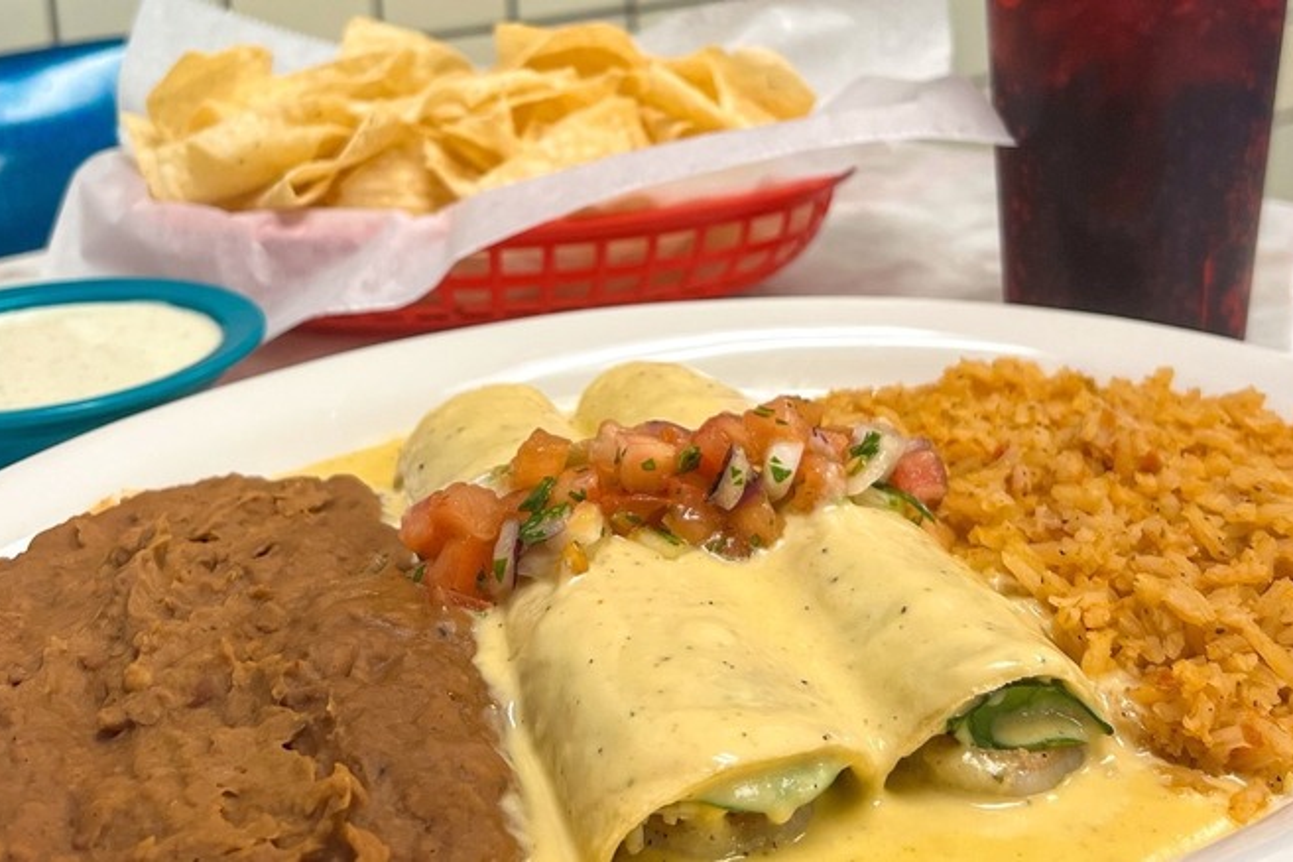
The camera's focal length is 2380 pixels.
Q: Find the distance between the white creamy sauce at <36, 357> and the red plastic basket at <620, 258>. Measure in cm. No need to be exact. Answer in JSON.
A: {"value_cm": 14}
